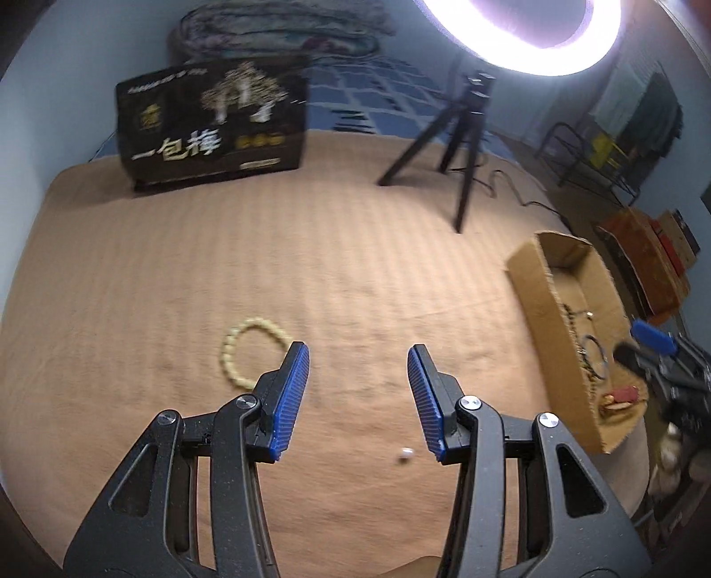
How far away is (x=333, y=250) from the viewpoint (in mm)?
271

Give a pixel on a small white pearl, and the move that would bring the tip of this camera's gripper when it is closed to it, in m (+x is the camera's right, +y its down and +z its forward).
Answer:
[405, 454], offset (0.038, 0.098, 0.046)

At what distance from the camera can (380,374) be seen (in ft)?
0.694

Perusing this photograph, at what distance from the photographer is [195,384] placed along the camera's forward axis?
0.174m

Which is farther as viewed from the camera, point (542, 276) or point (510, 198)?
point (510, 198)

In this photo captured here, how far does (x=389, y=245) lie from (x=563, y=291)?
0.259 m

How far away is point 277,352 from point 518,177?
56.2cm

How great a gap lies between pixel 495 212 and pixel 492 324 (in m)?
0.205

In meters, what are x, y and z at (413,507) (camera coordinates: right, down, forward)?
(0.044, 0.173, 0.153)

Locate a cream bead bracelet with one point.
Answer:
(249, 351)

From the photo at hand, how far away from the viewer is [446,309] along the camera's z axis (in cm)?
25.8

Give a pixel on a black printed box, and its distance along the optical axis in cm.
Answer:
(213,129), 24.5 cm

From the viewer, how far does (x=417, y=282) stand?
0.269 m

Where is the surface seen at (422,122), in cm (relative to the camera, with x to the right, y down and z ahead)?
(15.3, -36.3, 54.3)

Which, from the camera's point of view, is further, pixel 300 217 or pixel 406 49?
pixel 406 49

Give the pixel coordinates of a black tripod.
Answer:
[462, 133]

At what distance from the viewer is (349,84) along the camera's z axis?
62.2cm

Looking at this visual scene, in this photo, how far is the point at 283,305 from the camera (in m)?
0.228

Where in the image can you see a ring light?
[517,43]

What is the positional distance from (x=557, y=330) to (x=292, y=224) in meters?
0.292

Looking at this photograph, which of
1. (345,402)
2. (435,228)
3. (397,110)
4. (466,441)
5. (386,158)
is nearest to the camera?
(466,441)

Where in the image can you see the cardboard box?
(533, 284)

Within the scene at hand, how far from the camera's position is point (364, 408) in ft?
0.634
